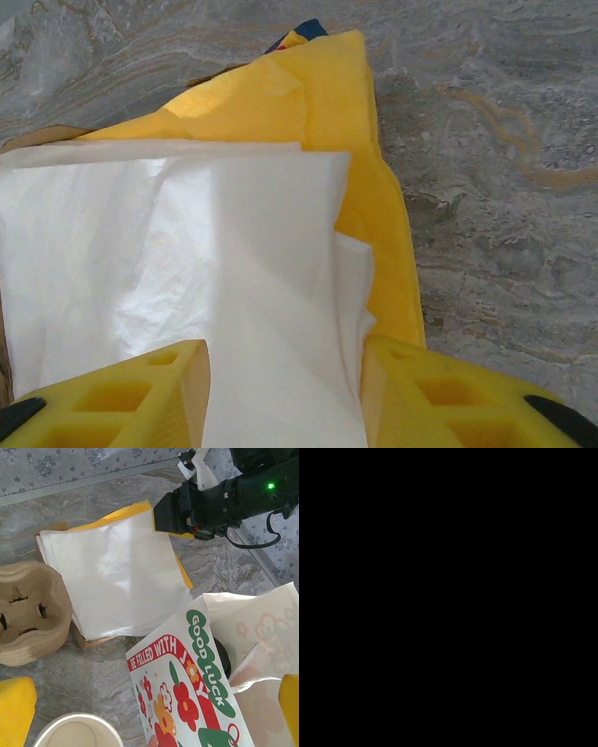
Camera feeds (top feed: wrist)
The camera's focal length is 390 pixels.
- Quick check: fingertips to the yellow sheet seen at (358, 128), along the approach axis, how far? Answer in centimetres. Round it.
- Approximately 3 centimetres.
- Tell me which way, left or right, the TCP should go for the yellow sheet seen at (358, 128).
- Right.
